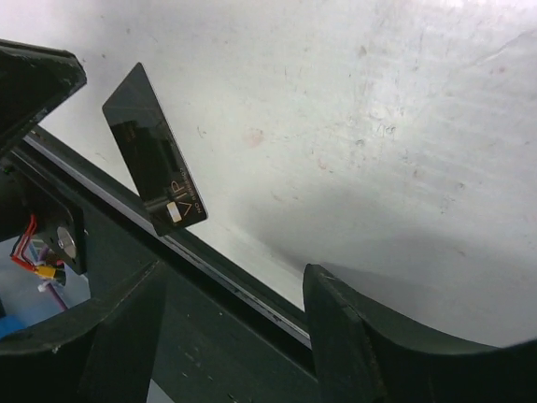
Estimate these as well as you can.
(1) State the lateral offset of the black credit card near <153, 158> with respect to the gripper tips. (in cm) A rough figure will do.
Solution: left: 5 centimetres
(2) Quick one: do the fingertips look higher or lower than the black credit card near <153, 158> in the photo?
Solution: lower
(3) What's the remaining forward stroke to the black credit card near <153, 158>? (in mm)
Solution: about 77 millimetres
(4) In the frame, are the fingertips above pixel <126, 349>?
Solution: yes
